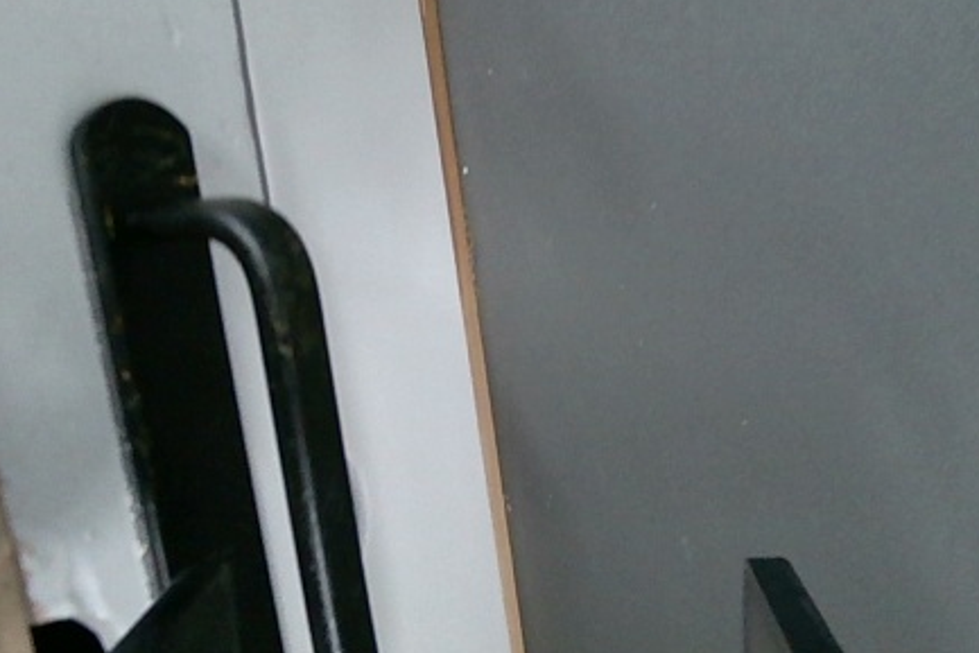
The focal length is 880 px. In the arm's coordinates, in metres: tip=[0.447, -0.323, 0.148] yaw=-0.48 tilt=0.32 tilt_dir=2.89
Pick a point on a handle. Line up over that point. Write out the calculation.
Handle: pixel (150, 222)
Spot straight below the gripper: (653, 393)
Offset right in the picture: about -0.062 m
Offset up in the picture: about 0.075 m
Picture right, in the arm's axes = (cos(yaw), sin(yaw)) = (cos(-0.48), sin(-0.48)) = (0.887, -0.462)
Picture up, in the arm's axes = (-sin(yaw), cos(yaw)) = (0.462, 0.887)
Move = offset right * picture right + offset up * picture up = -0.062 * (0.887, -0.462) + 0.075 * (0.462, 0.887) = (-0.020, 0.095) m
Target = tip + move = (0.447, -0.323) + (-0.020, 0.095) = (0.427, -0.228) m
Distance to move = sqrt((-0.020)^2 + 0.095^2) = 0.097 m
Already lined up (within 0.02 m)? 0.097 >= 0.02, so no
